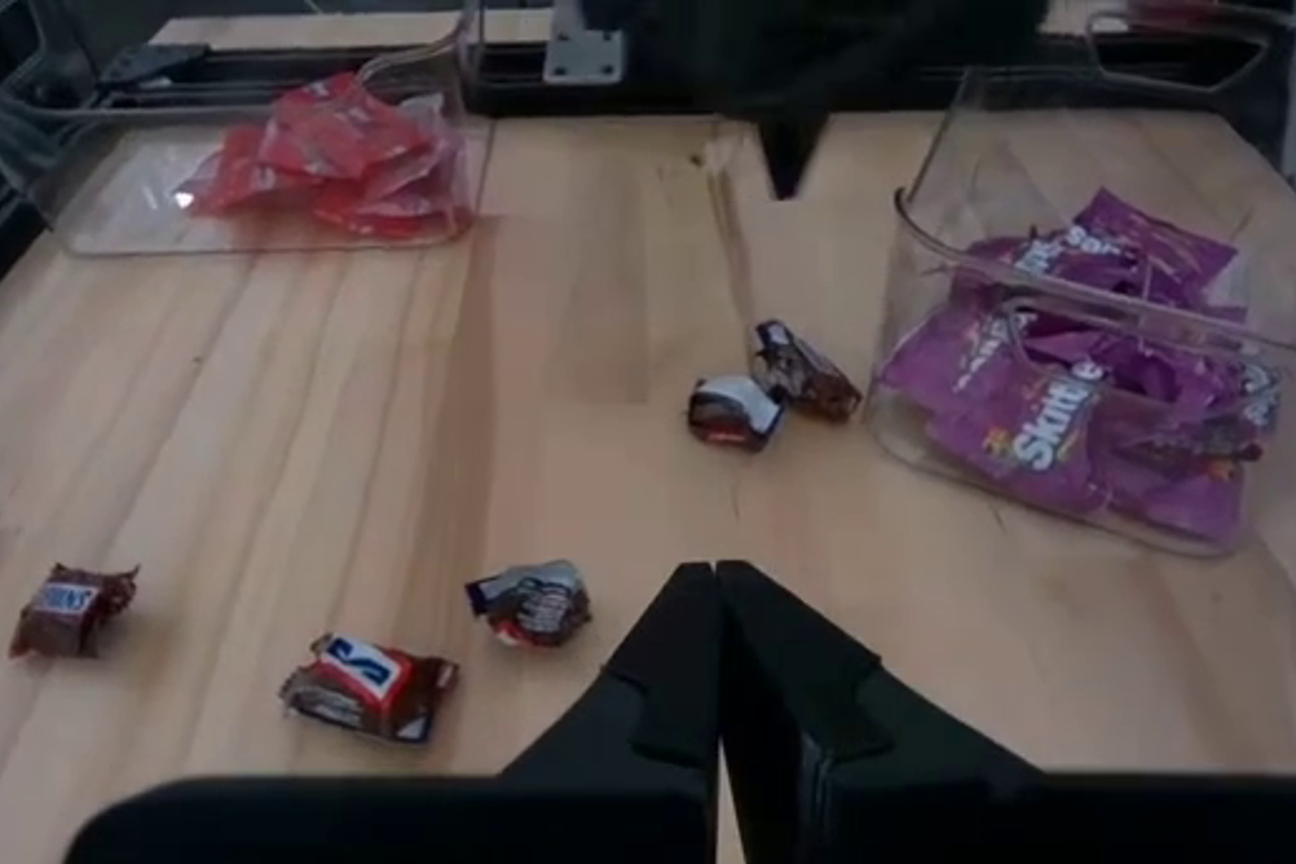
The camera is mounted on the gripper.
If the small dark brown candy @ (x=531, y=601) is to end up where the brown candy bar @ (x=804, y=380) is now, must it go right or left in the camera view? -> right
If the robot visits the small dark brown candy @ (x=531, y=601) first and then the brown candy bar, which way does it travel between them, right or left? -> right
